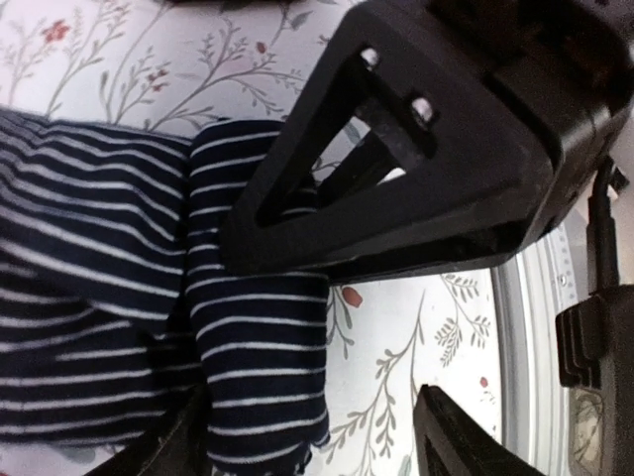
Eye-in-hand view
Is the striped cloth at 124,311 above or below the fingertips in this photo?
above
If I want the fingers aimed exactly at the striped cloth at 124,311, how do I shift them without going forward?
2.1 inches to the left and 1.2 inches up
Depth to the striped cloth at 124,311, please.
3.3 inches
